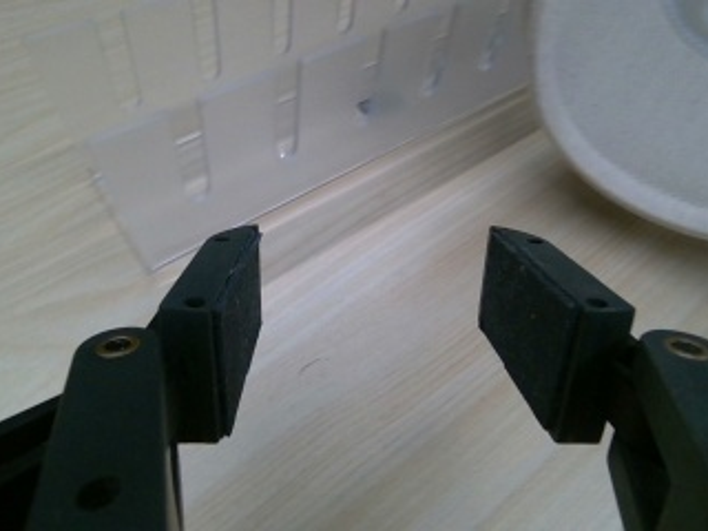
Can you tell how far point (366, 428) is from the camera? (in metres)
around 0.164 m
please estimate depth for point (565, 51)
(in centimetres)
around 19.4 cm
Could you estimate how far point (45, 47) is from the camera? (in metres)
around 0.172 m
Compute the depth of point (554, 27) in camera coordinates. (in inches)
around 7.5 in
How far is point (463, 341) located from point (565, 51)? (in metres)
around 0.123 m
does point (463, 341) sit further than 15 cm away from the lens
yes
